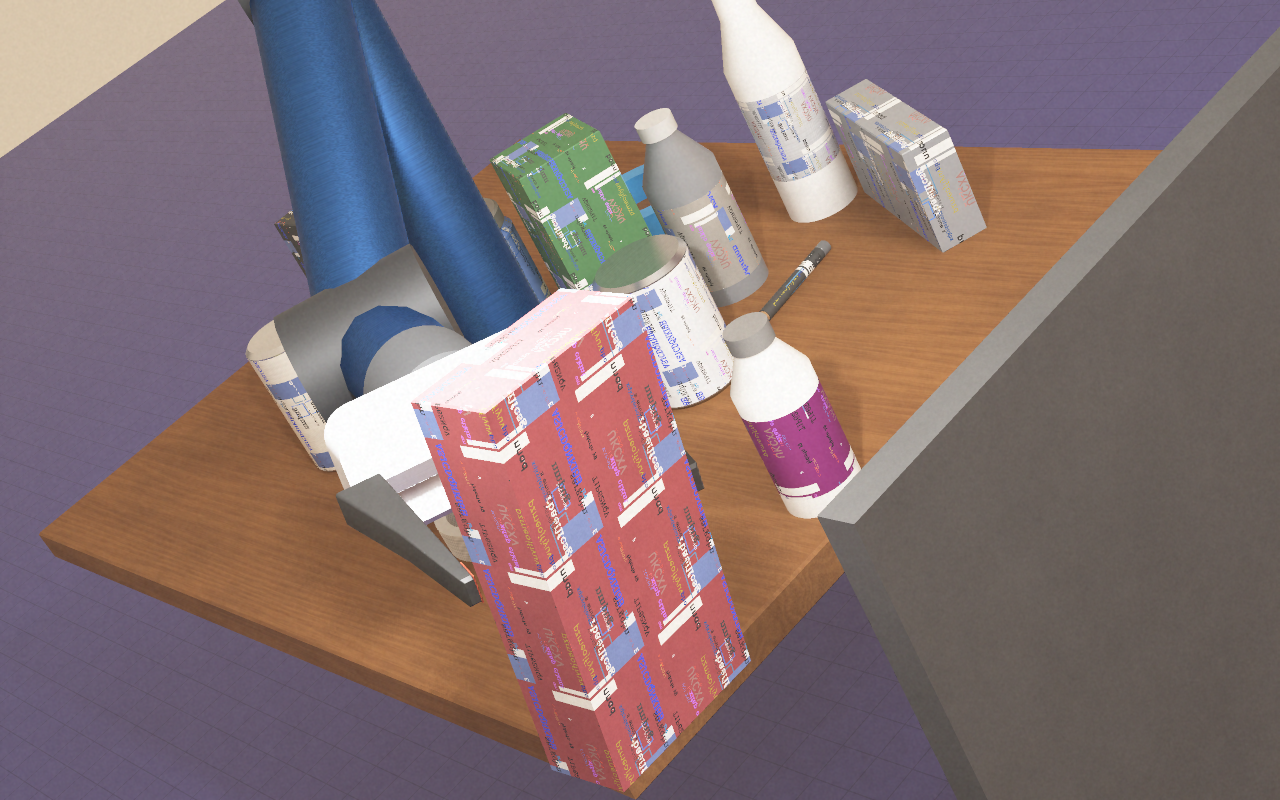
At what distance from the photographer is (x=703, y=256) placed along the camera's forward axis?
1506 millimetres

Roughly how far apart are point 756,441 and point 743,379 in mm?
46

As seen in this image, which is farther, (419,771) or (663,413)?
(419,771)

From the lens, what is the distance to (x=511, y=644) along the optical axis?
2.450 ft

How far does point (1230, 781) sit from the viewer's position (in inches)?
36.72

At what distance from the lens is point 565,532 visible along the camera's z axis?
2.340ft

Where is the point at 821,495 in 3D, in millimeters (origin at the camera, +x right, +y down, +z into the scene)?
(114, 60, 1229)

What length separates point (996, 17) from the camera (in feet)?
11.04

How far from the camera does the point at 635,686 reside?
2.465 feet

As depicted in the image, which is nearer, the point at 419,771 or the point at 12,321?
the point at 419,771

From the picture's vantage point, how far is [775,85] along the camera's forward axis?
1.52 m

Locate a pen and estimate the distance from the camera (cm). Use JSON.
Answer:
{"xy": [796, 279], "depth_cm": 149.5}

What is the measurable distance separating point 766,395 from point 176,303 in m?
2.98

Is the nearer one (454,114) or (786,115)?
(786,115)

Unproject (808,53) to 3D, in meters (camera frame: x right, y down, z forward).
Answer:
(0.311, -0.639, 3.603)

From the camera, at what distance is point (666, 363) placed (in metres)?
1.40

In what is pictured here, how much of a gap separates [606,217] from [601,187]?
0.92 inches

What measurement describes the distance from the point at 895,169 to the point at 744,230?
13.4 cm
